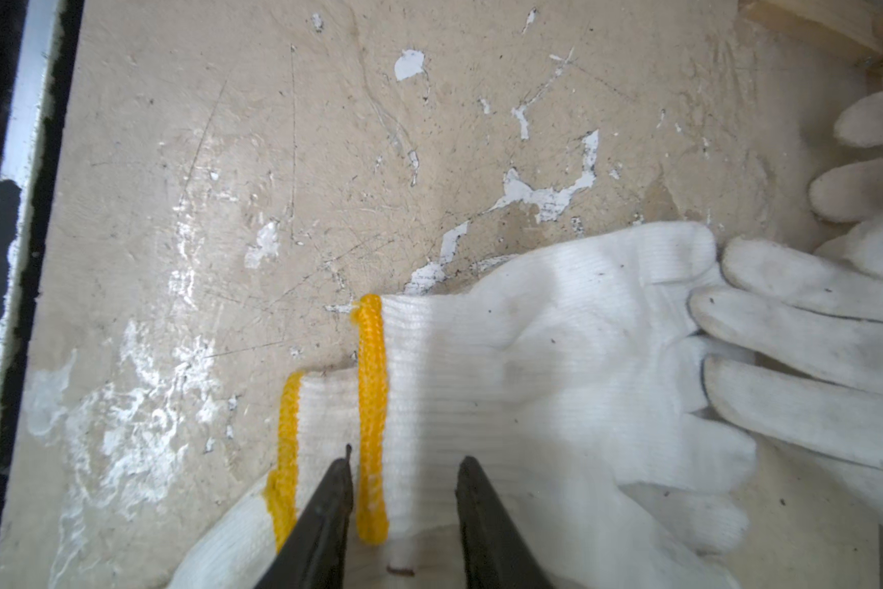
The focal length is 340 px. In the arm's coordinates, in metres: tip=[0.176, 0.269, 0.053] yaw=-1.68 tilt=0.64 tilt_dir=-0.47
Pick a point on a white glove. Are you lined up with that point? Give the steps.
White glove: pixel (538, 373)
Going straight down, the gripper lands at: (396, 465)
Offset right in the image ~ 0.056 m
Offset up in the image ~ 0.024 m
Image right, in the arm's axes = (cos(yaw), sin(yaw)) = (cos(-1.68), sin(-1.68)) = (-0.109, -0.994)
Image up, in the arm's axes = (-sin(yaw), cos(yaw)) = (0.994, -0.109)
Move = offset right * image right + offset up * image up = 0.056 * (-0.109, -0.994) + 0.024 * (0.994, -0.109) = (0.018, -0.058) m
Target = tip + move = (0.176, 0.269) + (0.018, -0.058) = (0.194, 0.211) m
Distance to move = sqrt(0.018**2 + (-0.058)**2) = 0.061 m
Lined up (within 0.02 m)? 0.061 >= 0.02, so no
